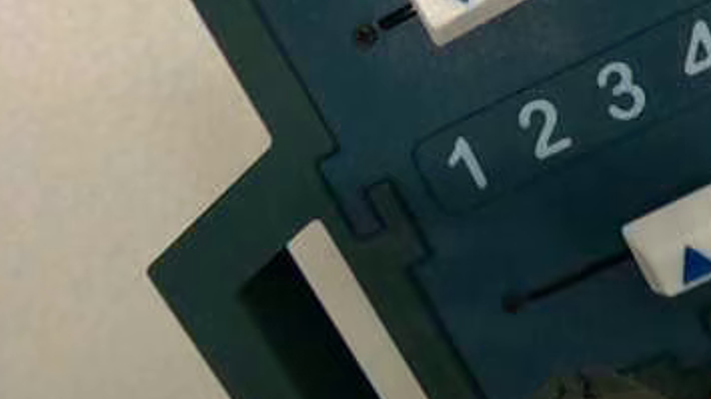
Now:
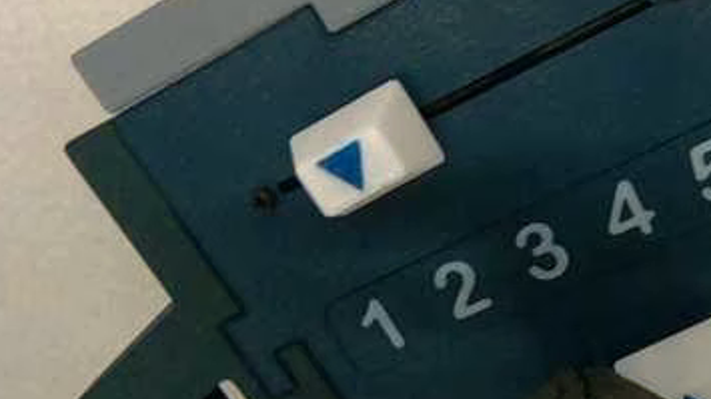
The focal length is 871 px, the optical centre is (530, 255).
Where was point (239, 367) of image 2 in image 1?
[329, 206]
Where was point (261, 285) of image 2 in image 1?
[356, 122]
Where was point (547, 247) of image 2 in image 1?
[626, 87]
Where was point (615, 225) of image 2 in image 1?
[691, 65]
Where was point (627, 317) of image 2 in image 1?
[698, 159]
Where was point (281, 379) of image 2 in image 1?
[368, 219]
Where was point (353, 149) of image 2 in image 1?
out of view
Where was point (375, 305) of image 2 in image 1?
[462, 144]
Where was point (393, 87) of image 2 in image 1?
out of view
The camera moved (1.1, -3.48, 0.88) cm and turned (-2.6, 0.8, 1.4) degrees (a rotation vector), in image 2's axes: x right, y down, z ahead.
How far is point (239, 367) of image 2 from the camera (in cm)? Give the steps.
Same point in image 1: (329, 206)
Lens distortion: small
With the camera's turn undone = (329, 206) rotated by (2.6, -0.8, -1.4) degrees = (314, 171)
Disparity in y = 171 - 367 = -196 px
Pixels from centre = 171 - 255 = -84 px
Depth = (focal length · move down - pixels from centre · move ahead) / disparity = (871 · (-3.48) - (-84) · 0.88) / (-196) = (-3031.08 - (-73.92)) / (-196) = -2957.16 / (-196) = 15.1 cm
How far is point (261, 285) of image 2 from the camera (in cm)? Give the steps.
Same point in image 1: (356, 122)
Lens distortion: small
With the camera's turn undone = (356, 122) rotated by (2.6, -0.8, -1.4) degrees = (338, 85)
Disparity in y = 85 - 285 = -200 px
Pixels from centre = 85 - 255 = -170 px
Depth = (focal length · move down - pixels from centre · move ahead) / disparity = (871 · (-3.48) - (-170) · 0.88) / (-200) = (-3031.08 - (-149.6)) / (-200) = -2881.48 / (-200) = 14.4 cm
